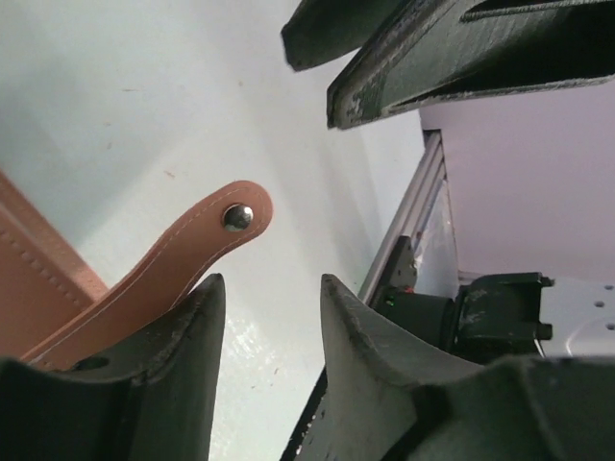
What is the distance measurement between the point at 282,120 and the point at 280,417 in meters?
0.201

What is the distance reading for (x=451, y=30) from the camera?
0.094 metres

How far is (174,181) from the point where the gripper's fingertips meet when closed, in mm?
80

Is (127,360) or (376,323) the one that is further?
(376,323)

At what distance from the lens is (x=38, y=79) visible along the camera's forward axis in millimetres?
138

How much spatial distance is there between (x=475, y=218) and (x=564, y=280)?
14.13 inches

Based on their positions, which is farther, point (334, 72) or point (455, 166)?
point (455, 166)

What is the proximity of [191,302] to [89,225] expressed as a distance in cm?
7.7

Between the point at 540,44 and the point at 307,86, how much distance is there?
19.9 cm

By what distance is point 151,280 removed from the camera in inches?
4.13

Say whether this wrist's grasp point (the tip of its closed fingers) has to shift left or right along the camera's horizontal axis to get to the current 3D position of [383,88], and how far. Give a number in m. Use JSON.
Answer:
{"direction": "right", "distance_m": 0.031}

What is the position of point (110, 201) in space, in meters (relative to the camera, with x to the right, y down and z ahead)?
(-0.082, -0.012, 0.164)

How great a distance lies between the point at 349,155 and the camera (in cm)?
35.9

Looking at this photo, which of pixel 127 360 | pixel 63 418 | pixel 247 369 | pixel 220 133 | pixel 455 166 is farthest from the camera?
pixel 455 166

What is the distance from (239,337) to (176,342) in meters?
0.165

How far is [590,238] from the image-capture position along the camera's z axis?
2.077 ft

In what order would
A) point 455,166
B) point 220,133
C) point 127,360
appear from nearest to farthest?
1. point 127,360
2. point 220,133
3. point 455,166

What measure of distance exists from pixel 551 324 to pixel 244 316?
23.5 cm

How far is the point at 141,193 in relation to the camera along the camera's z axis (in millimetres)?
178

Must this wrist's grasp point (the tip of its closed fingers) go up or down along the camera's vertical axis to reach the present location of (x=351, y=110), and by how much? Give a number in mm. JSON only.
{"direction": "up", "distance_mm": 48}

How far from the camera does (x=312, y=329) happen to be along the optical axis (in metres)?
0.316

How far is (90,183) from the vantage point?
0.515 ft

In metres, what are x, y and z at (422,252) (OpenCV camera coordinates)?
(0.145, 0.028, 0.539)

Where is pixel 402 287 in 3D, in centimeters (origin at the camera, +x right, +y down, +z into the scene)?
(10.0, 6.1, 45.2)

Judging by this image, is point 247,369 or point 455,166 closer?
point 247,369

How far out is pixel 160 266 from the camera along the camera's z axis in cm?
10.6

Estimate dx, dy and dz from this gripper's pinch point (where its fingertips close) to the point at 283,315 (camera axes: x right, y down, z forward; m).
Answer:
(-0.003, 0.040, 0.133)
